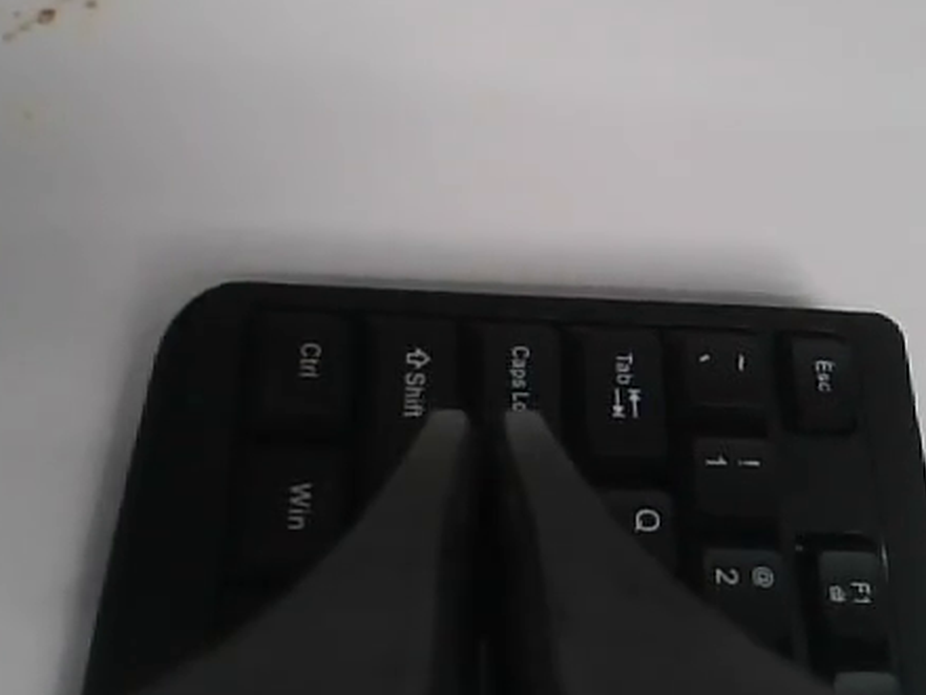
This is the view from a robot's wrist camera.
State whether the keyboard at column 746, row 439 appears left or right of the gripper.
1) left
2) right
2
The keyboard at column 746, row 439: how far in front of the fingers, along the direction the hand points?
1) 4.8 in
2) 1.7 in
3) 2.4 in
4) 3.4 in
3
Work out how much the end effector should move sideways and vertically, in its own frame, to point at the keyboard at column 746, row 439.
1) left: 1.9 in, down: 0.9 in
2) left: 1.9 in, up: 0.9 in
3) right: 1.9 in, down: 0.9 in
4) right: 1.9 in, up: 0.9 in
3
